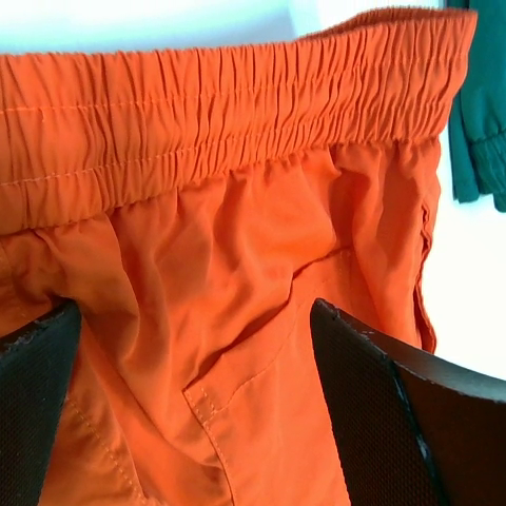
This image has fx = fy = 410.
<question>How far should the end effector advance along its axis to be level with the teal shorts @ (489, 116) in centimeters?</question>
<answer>22.8 cm</answer>
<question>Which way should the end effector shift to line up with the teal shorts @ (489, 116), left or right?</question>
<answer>right</answer>
